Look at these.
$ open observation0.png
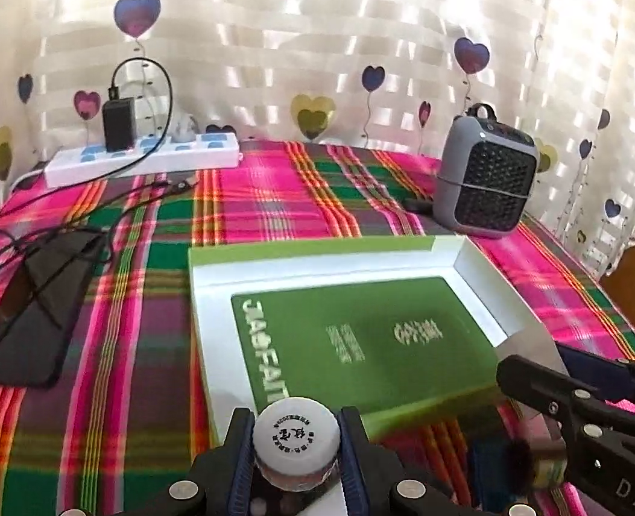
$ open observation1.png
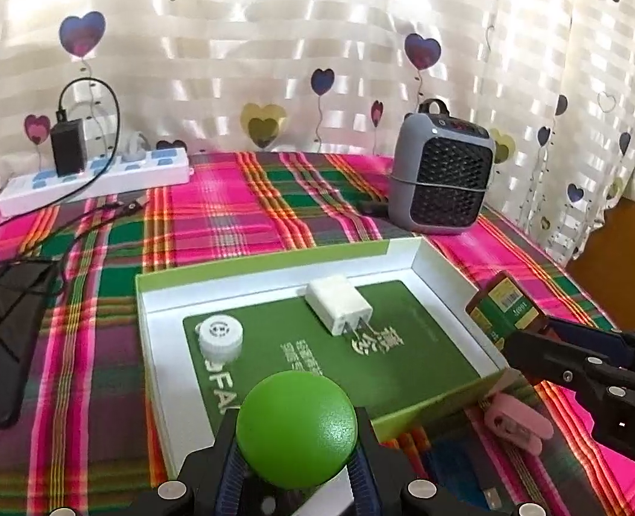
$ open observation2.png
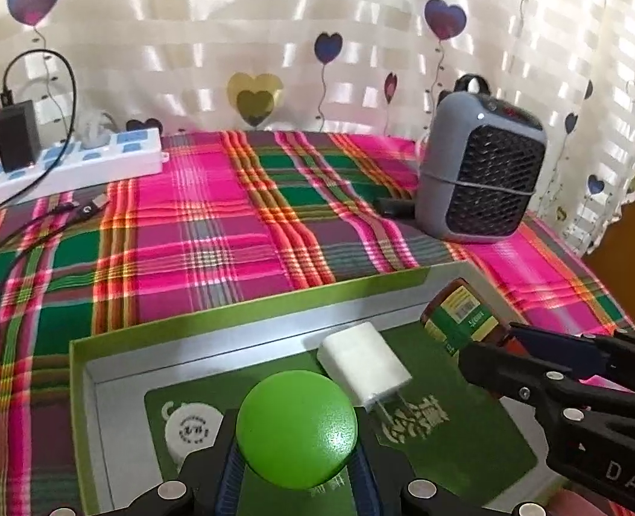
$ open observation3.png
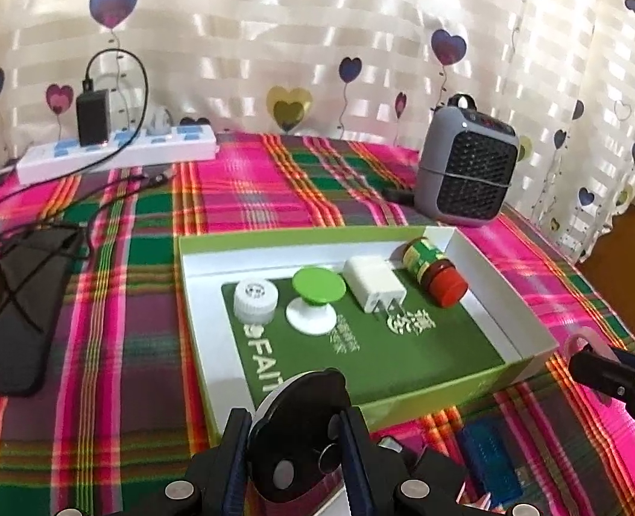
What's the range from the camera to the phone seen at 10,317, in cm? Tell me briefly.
Close to 18.1 cm.

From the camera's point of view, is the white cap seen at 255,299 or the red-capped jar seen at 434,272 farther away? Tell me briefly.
That would be the red-capped jar.

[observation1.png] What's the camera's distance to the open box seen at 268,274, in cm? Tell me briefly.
The open box seen at 268,274 sits about 27.3 cm away.

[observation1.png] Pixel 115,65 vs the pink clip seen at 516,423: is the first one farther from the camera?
Yes

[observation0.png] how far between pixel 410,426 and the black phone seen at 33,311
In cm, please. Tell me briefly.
They're about 26.4 cm apart.

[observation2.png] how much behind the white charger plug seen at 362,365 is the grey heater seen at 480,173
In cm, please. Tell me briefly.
Looks like 9.9 cm.

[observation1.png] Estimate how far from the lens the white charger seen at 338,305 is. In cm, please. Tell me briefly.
Looks like 25.0 cm.

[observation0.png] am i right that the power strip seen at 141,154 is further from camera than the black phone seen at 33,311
Yes

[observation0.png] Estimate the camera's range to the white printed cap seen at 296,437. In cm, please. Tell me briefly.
About 10.0 cm from the camera.

